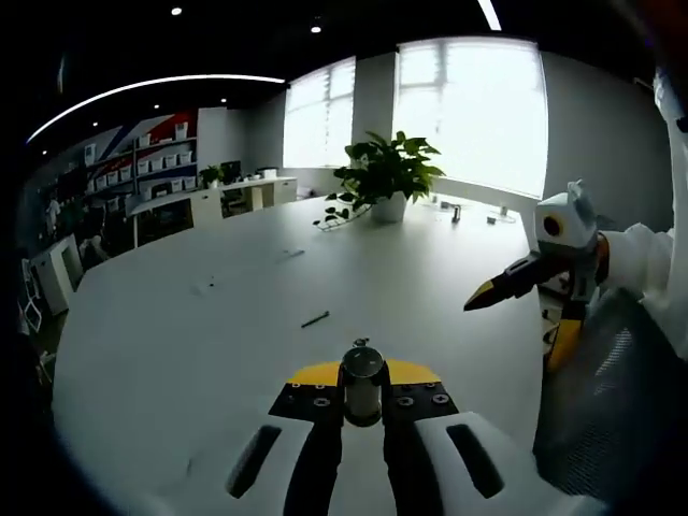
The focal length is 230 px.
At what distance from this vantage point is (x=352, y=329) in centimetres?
32.2

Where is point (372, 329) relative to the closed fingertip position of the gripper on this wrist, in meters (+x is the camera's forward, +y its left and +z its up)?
(0.208, -0.017, -0.040)

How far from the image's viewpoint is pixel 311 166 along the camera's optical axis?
137.20 inches

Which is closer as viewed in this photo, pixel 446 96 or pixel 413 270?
pixel 413 270

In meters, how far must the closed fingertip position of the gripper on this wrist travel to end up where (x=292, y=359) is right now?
0.181

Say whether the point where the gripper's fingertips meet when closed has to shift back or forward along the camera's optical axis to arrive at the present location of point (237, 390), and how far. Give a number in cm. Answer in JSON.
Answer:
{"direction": "forward", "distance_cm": 8.9}

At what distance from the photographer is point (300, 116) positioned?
3301mm

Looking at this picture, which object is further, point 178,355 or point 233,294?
point 233,294

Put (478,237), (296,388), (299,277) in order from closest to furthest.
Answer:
(296,388), (299,277), (478,237)

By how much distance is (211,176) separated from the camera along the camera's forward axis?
99.00 inches

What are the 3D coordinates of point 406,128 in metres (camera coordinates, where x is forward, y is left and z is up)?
(2.285, -0.567, 1.563)

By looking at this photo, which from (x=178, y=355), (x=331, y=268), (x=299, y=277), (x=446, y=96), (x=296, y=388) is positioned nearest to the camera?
(x=296, y=388)

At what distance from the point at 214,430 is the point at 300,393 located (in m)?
0.191

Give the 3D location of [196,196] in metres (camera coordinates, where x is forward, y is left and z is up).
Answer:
(2.118, 1.930, 0.786)

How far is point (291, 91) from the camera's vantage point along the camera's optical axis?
10.631ft

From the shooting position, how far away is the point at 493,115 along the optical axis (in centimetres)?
165.0

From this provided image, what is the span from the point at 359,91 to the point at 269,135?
2.401 metres

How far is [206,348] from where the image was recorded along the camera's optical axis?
0.252 meters

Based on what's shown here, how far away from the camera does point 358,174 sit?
0.765 meters

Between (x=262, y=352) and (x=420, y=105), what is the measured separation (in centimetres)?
276.0

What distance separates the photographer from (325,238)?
681 millimetres

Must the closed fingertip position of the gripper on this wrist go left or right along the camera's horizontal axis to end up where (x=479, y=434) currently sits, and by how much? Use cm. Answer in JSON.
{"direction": "right", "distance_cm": 3.2}

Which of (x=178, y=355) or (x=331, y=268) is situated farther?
(x=331, y=268)

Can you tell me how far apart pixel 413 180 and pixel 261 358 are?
0.736 m

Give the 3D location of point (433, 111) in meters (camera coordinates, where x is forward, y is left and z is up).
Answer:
(2.018, -0.837, 1.676)

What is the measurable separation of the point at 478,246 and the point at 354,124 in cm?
269.7

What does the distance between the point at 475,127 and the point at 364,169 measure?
1.894 meters
